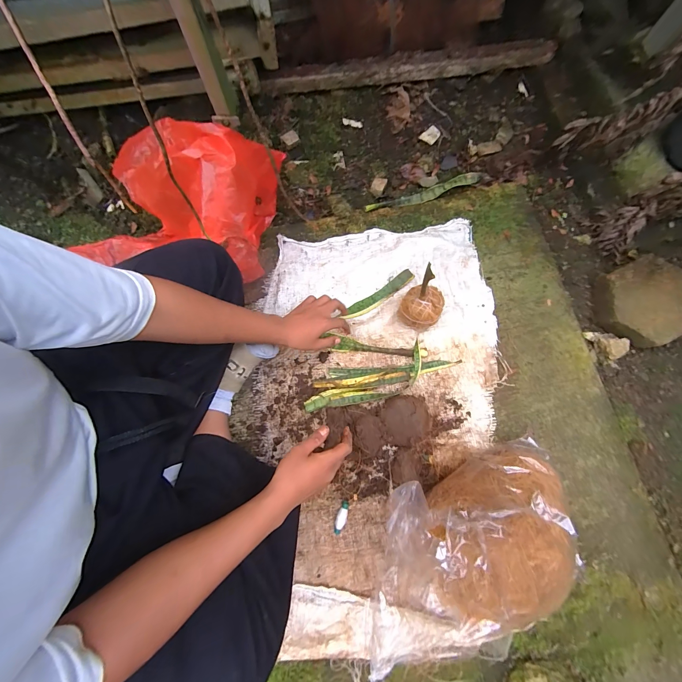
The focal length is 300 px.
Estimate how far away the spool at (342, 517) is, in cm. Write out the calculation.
Edges: (347, 501), (336, 534)
Physical size ~ 6.9 cm
Apparent size = sqrt((347 - 336)**2 + (534 - 501)**2) = 35 px
Depth = focal length * physical size / apparent size = 300 * 6.9 / 35 = 59.1 cm
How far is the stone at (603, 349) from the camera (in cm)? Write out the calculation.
Edges: (582, 334), (630, 350)
Physical size ~ 11.9 cm
Apparent size = sqrt((630 - 582)**2 + (350 - 334)**2) = 51 px
Depth = focal length * physical size / apparent size = 300 * 11.9 / 51 = 70.0 cm
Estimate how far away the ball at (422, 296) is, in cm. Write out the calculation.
Edges: (434, 275), (401, 320)
Physical size ~ 11.6 cm
Apparent size = sqrt((434 - 401)**2 + (320 - 275)**2) = 56 px
Depth = focal length * physical size / apparent size = 300 * 11.6 / 56 = 62.1 cm
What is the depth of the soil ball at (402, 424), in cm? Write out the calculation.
Edges: (379, 418), (431, 418)
Physical size ~ 10.4 cm
Apparent size = 431 - 379 = 52 px
Depth = focal length * physical size / apparent size = 300 * 10.4 / 52 = 60.0 cm
